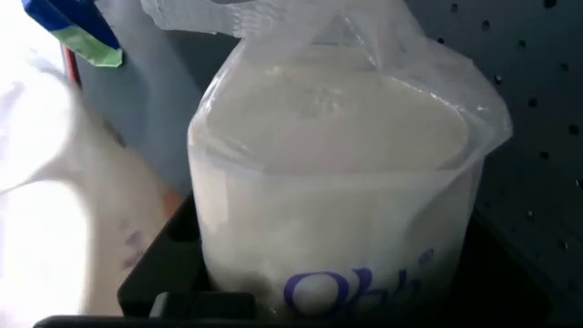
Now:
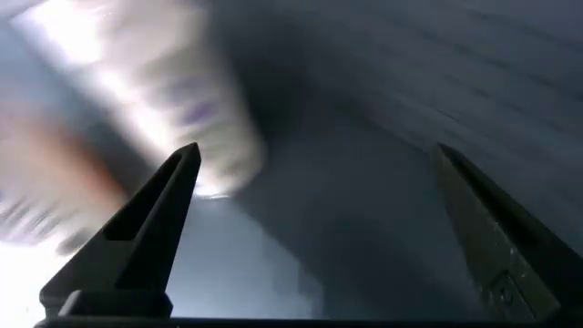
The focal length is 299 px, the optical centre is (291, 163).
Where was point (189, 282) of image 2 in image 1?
out of view
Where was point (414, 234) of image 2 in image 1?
out of view
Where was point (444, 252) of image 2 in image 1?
out of view
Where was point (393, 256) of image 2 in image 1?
out of view
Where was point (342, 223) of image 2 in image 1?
out of view
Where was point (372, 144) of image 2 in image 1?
out of view
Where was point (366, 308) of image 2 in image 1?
out of view
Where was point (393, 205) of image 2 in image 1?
out of view
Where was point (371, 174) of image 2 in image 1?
out of view
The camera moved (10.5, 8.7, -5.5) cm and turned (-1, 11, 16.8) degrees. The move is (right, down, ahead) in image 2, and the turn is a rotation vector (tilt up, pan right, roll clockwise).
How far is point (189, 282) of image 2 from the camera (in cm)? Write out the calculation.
Match in image 1: out of view, so can't triangulate
Estimated depth ≈ 24.1 cm
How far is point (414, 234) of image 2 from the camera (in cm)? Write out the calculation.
Match in image 1: out of view, so can't triangulate
Estimated depth ≈ 25.0 cm
